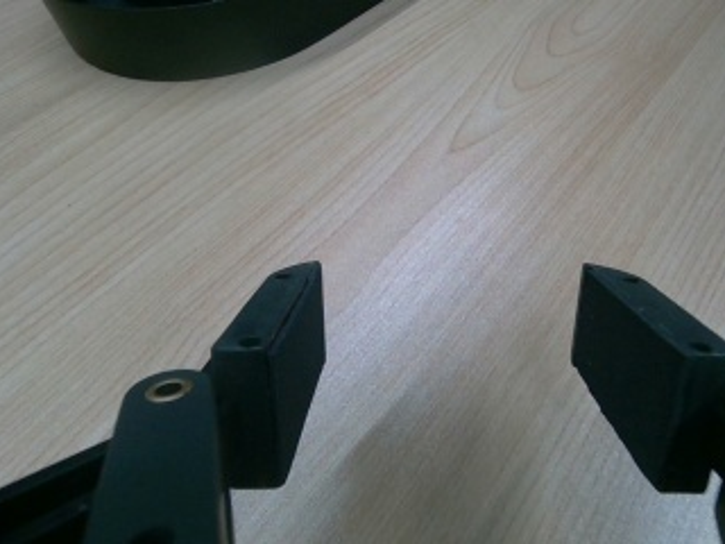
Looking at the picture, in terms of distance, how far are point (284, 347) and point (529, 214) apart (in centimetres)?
10.8

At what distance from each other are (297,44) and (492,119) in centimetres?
9.6

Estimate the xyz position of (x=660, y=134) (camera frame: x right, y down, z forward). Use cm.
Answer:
(10.9, -5.0, 17.1)

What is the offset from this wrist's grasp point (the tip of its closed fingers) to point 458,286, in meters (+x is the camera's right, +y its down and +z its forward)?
(0.009, -0.002, 0.031)

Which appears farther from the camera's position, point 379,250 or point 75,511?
point 379,250

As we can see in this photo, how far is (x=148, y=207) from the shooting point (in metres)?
0.17

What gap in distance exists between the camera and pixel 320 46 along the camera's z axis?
225mm

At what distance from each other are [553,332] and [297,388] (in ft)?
0.26

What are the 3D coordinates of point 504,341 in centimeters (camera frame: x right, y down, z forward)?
(3.8, 1.9, 13.0)

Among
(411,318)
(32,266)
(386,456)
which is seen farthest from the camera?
(32,266)

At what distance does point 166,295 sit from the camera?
151mm

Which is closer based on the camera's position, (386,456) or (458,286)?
(386,456)

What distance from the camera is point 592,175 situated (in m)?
0.16

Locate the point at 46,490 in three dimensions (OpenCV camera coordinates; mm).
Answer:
(-39, 27, 64)

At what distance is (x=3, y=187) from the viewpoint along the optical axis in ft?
0.62

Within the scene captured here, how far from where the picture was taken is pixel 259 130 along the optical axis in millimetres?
193

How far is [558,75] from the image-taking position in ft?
0.64

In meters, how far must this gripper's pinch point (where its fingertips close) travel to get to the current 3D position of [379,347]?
0.03

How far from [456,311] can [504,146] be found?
0.240ft

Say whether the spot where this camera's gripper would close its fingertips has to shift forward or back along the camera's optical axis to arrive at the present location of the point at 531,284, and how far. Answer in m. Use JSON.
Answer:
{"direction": "forward", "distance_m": 0.028}

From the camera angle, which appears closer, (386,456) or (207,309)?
(386,456)

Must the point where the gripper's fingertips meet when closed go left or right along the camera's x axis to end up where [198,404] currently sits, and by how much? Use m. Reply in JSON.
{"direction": "left", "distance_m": 0.041}

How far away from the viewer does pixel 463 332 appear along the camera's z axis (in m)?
0.13

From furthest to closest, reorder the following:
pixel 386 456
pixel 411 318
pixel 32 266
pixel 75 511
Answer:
pixel 32 266, pixel 411 318, pixel 386 456, pixel 75 511

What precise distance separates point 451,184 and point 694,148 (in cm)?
8.9

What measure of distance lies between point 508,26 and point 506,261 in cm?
13.7

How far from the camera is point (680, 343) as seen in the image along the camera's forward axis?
0.07 meters
